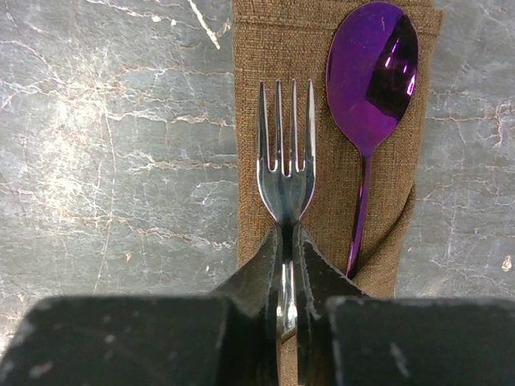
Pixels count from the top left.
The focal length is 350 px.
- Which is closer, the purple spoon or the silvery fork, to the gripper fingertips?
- the silvery fork
